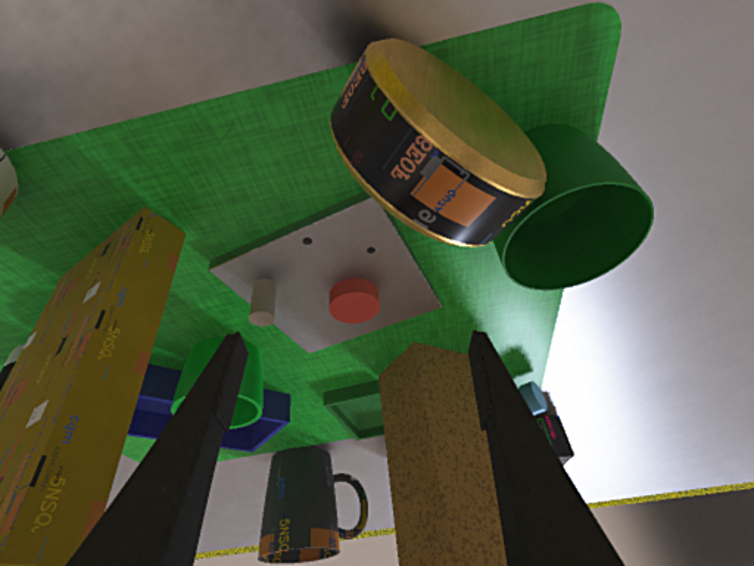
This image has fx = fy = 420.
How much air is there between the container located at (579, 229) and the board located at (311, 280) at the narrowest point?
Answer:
5 centimeters
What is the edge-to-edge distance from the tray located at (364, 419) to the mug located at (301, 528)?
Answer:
7 centimeters
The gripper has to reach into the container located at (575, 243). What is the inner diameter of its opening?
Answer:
7 centimeters
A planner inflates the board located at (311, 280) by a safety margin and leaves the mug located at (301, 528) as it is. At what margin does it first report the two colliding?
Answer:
22 centimeters
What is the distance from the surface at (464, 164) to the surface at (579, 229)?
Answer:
14 centimeters
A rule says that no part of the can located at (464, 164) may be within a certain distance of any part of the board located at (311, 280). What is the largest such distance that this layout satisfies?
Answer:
4 centimeters
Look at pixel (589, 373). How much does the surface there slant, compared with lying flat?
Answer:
0 deg
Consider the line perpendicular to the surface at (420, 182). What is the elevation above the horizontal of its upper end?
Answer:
65 deg
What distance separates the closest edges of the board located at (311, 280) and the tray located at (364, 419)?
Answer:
8 centimeters
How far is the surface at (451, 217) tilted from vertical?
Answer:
88 deg
